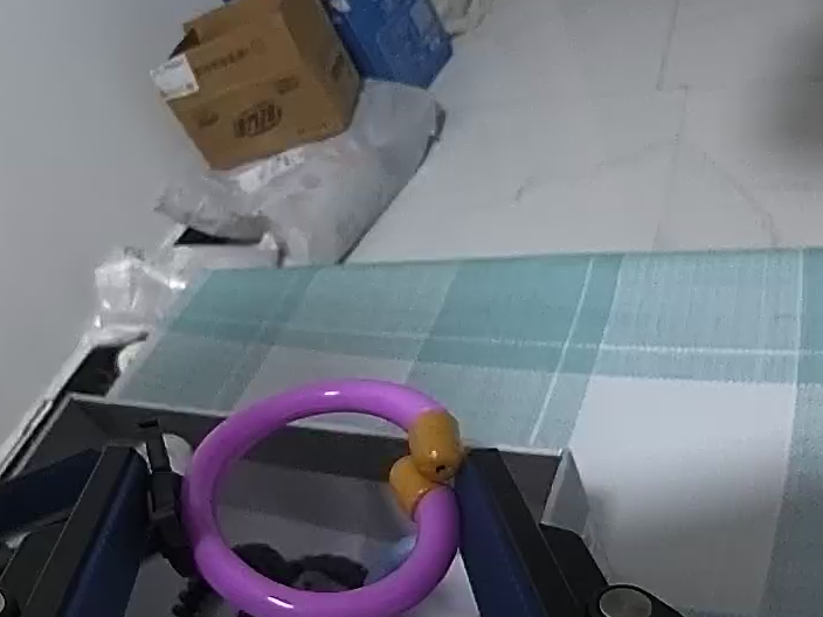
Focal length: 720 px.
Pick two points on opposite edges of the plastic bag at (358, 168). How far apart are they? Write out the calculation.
True size ≈ 39.3 cm
Edges: (227, 238), (439, 125)
Apparent size = √((439 - 227)² + (238 - 125)²) = 240 px
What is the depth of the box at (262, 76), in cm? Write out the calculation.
True size ≈ 28.4 cm
Edges: (178, 119), (338, 39)
Apparent size = √((338 - 178)² + (119 - 39)²) = 179 px
Distance from the camera = focal length · true size / apparent size = 720 · 28.4 / 179 = 114.2 cm
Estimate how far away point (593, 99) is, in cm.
106.1
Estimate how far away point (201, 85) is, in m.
1.09
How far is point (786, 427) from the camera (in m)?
0.17
